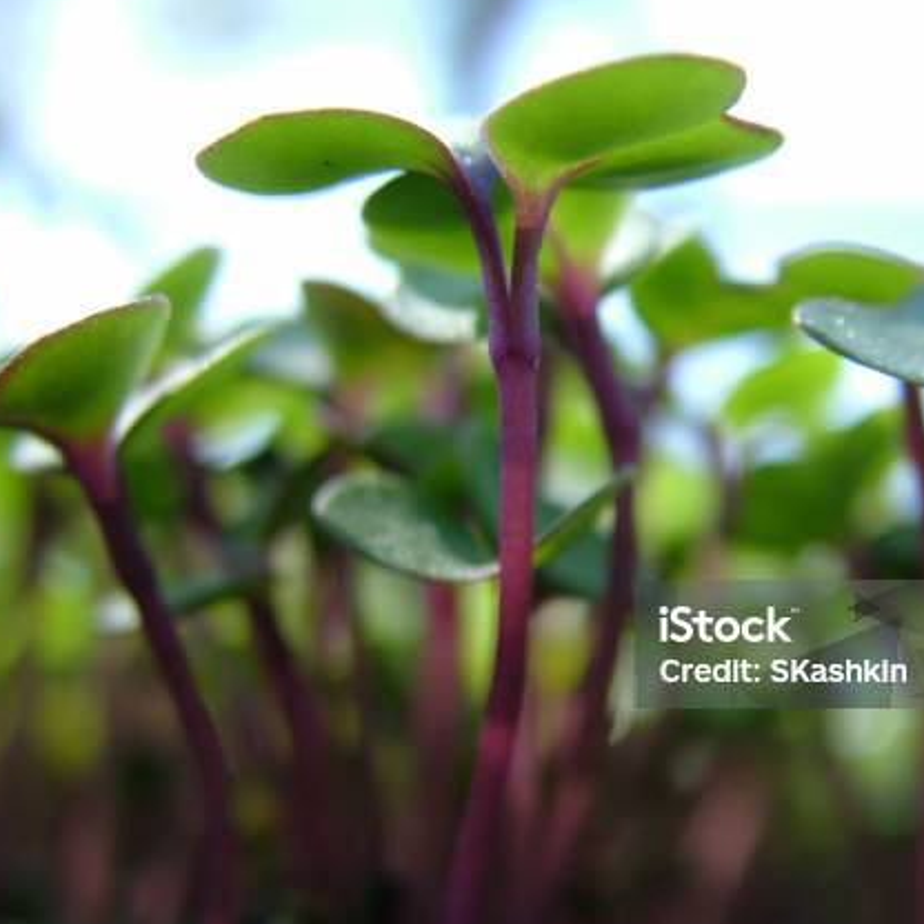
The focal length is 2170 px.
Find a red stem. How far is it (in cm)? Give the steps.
Pixel: (287, 705)
Edge pixels: (181, 425), (345, 914)
Apparent size = sqrt((345 - 181)^2 + (914 - 425)^2) = 516 px
True size: about 3.0 cm
Distance from the camera = focal length * true size / apparent size = 2170 * 3.0 / 516 = 12.6 cm
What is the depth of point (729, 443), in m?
0.151
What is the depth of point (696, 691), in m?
0.109
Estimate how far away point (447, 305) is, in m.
0.117
